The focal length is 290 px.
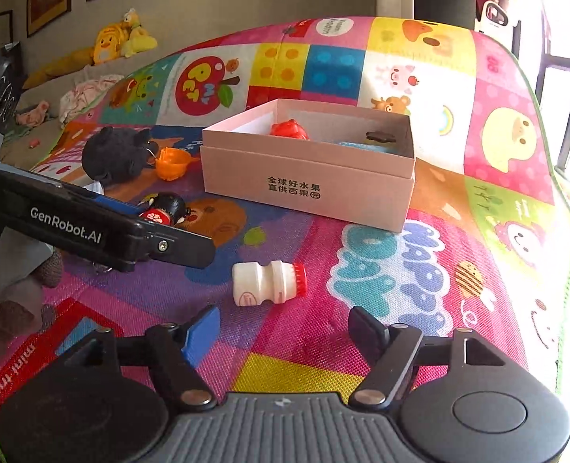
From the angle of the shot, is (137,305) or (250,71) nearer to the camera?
(137,305)

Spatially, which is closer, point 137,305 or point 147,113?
point 137,305

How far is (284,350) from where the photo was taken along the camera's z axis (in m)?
0.151

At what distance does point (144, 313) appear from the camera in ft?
0.557

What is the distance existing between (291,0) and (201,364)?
1.416m

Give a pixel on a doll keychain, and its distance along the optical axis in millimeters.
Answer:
[165, 209], 220 millimeters

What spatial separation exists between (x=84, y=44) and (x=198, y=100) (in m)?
1.666

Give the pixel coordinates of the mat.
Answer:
(496, 210)

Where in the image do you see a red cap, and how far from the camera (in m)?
(300, 280), 0.173 m

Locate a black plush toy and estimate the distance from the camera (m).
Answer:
(119, 154), 0.298 m

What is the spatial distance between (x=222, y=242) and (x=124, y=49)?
4.894 feet

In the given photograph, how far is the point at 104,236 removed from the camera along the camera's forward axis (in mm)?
96

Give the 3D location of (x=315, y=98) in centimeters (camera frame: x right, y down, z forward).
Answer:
(5.3, -22.8, 47.1)

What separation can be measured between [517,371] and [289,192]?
228 millimetres

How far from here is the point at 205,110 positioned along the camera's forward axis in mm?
525

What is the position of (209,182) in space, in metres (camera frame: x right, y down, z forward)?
(-0.077, -0.049, 0.290)

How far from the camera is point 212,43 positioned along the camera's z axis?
0.531 m

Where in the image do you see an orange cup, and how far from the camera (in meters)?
(172, 164), 0.332 meters

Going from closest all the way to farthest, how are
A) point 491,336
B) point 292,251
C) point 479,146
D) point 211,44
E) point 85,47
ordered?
point 491,336, point 292,251, point 479,146, point 211,44, point 85,47

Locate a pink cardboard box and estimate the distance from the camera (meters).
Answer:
(306, 179), 0.247 meters

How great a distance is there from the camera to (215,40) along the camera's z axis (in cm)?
53.3

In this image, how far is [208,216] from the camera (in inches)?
10.39

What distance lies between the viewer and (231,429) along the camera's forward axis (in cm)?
4.5
